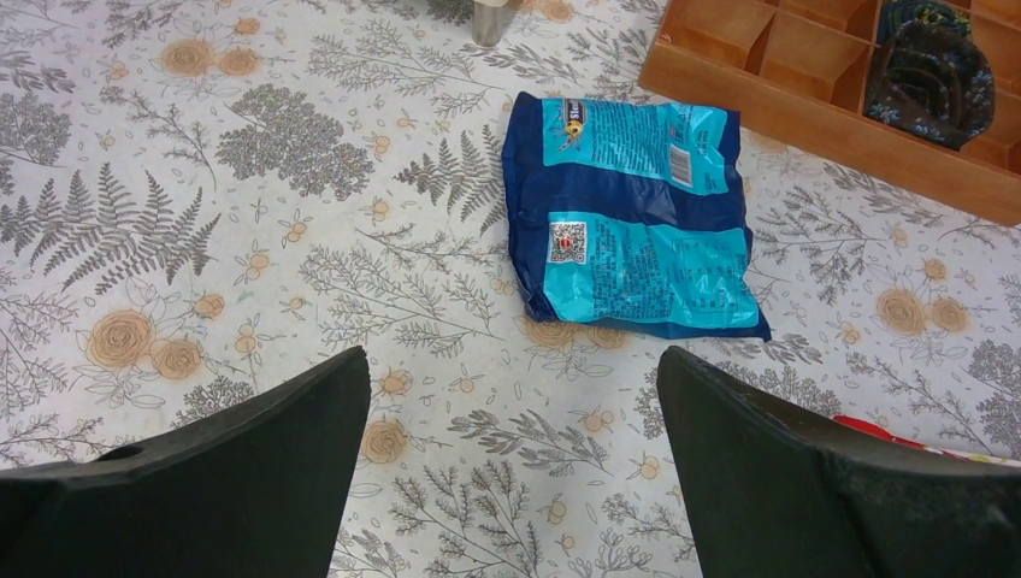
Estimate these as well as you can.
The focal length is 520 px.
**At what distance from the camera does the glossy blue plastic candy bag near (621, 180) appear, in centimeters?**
37.3 cm

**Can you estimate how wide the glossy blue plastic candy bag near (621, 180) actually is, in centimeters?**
17.1 cm

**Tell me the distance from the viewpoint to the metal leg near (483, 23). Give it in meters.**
0.439 m

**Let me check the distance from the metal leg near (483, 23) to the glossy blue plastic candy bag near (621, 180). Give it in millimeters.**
192 mm

